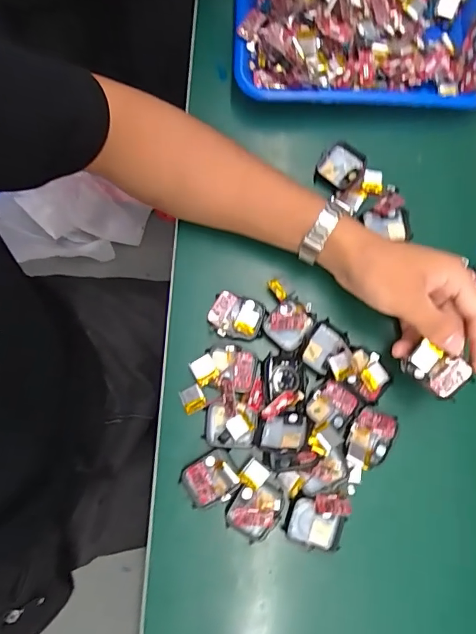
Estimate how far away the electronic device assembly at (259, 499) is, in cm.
36.9
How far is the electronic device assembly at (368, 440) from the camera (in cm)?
38.2
